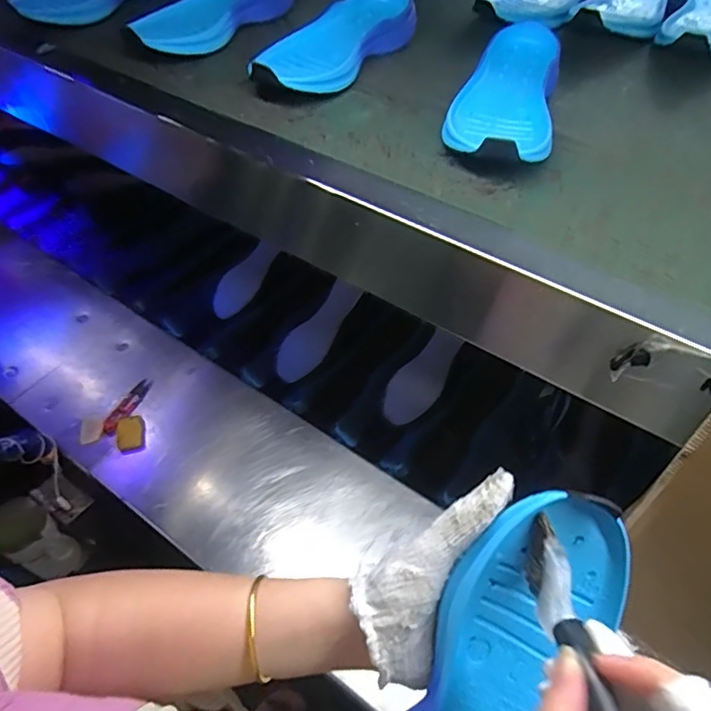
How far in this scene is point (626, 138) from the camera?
523mm

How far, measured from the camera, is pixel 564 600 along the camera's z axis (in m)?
0.273

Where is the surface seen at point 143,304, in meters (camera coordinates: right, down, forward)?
(-0.412, -0.099, 1.058)

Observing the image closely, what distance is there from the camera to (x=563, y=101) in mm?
563

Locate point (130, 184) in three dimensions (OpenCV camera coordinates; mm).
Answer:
(-511, -388, 1240)

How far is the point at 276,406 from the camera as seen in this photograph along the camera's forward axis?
0.846 metres

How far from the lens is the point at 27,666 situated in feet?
0.956

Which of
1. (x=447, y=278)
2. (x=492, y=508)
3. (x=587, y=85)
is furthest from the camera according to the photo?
(x=447, y=278)

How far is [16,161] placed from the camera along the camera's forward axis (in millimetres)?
1222

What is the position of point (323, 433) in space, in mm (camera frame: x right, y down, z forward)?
(-47, 116, 806)

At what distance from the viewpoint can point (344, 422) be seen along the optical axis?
2.895 ft

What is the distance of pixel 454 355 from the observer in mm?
854

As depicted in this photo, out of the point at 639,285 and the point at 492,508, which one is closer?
the point at 492,508

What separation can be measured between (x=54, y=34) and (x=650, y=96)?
71.5cm

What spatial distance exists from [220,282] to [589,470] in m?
0.701

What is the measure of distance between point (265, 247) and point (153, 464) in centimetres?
45.8

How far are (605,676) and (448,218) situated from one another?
0.315m

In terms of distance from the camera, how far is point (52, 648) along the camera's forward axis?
0.309 metres

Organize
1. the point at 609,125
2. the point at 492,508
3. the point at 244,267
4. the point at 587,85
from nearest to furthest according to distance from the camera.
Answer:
the point at 492,508 → the point at 609,125 → the point at 587,85 → the point at 244,267

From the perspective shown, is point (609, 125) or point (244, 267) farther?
point (244, 267)

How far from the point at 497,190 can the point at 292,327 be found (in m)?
0.555

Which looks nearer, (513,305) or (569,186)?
(569,186)

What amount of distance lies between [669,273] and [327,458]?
51.0cm
